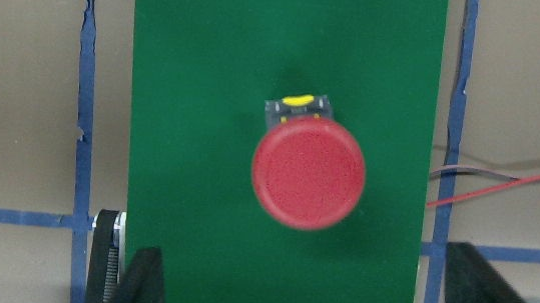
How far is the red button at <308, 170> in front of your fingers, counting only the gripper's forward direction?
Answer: 1.4 cm
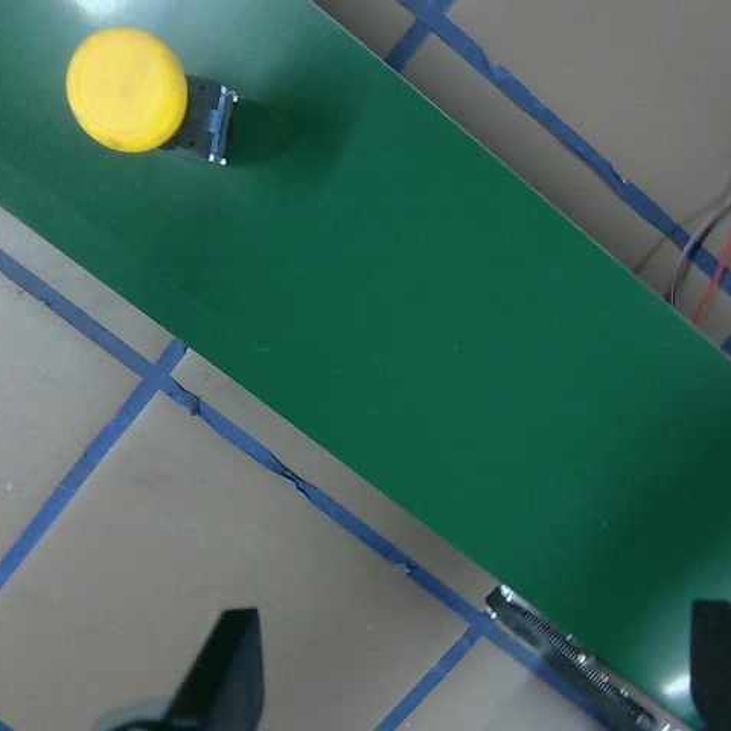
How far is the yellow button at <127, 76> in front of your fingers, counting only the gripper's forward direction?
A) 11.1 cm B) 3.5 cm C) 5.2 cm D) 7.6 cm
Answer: A)
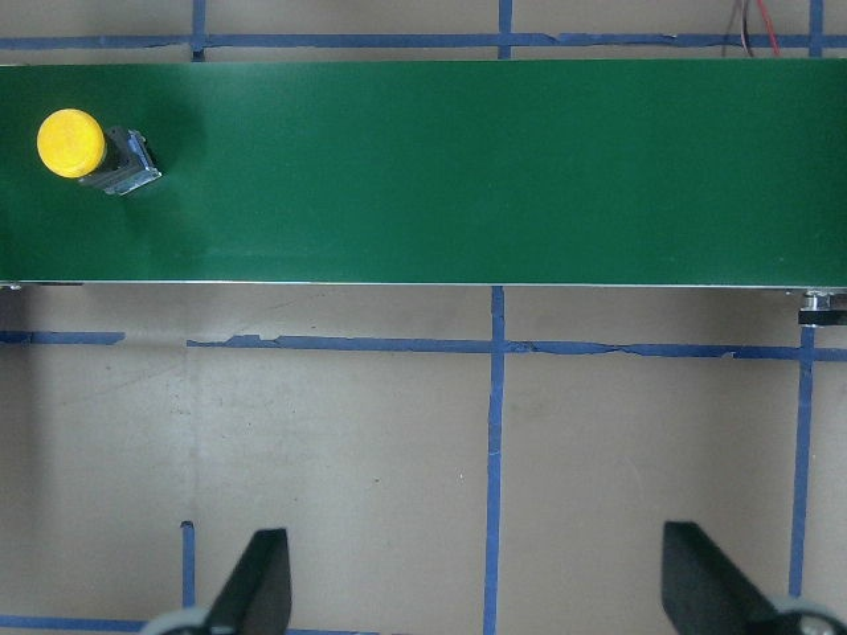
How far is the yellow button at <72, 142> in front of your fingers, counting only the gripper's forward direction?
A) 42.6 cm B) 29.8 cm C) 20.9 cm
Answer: C)
